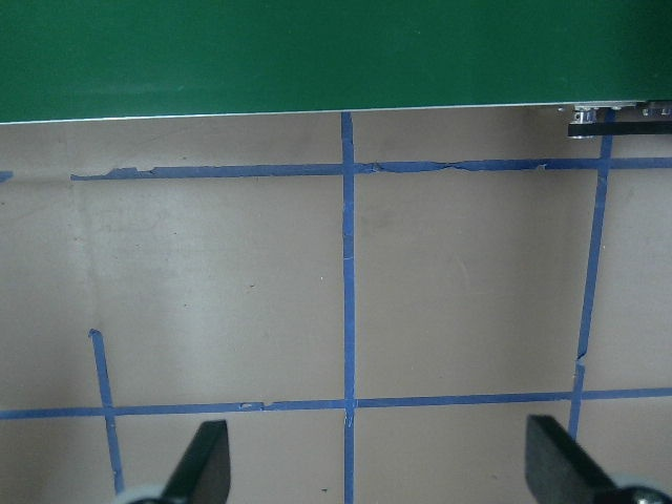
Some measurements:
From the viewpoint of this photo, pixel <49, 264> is 0.45 meters away.
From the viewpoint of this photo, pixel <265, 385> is 0.49 meters away.
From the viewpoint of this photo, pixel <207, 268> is 0.46 meters away.
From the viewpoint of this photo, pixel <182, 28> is 0.34 meters away.
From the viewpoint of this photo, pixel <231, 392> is 0.49 meters away.
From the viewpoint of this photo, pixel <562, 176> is 0.45 meters away.
